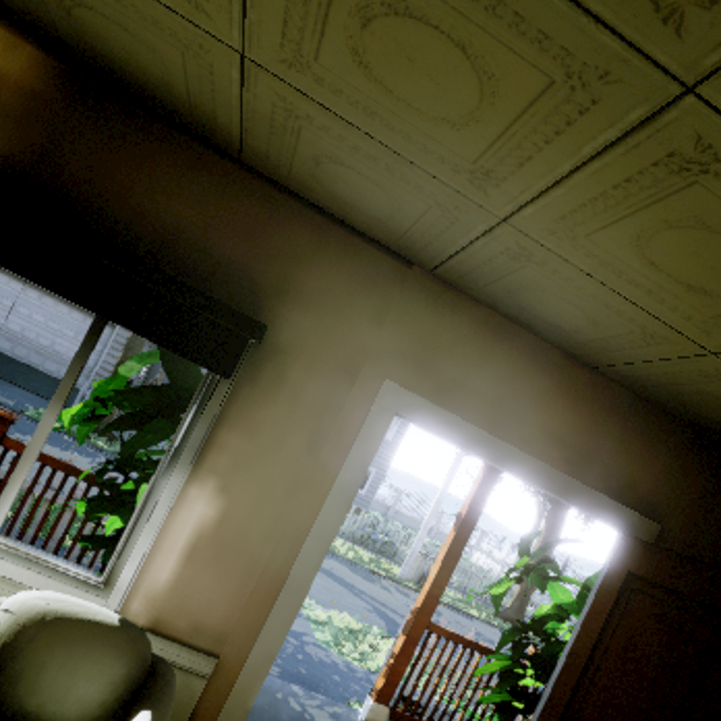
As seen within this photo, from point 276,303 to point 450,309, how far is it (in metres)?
0.85

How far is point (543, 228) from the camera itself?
2327 millimetres

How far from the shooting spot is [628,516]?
3418 mm

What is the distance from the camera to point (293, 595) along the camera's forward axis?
3.07 meters

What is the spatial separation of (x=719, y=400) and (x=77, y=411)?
12.2ft

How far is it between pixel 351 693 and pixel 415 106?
662 centimetres

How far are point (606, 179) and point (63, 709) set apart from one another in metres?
2.43

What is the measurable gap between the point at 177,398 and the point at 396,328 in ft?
4.45

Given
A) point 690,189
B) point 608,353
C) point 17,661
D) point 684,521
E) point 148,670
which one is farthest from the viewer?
point 684,521

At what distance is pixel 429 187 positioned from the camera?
2482 millimetres

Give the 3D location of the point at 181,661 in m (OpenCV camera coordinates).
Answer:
(-0.82, 1.39, 2.94)

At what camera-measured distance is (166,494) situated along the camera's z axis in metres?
3.00

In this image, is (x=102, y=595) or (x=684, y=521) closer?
(x=102, y=595)

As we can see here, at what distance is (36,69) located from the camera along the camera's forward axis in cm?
307

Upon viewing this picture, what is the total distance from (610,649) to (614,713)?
32cm

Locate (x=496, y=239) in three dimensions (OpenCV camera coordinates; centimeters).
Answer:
(53, -45, 260)

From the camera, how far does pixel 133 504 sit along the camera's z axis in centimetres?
380

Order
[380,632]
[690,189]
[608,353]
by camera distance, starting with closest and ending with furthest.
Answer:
[690,189], [608,353], [380,632]

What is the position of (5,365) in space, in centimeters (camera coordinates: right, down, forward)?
(-1098, 33, 2161)

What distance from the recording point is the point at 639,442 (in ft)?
11.4

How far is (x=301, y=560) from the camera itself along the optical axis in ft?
10.1
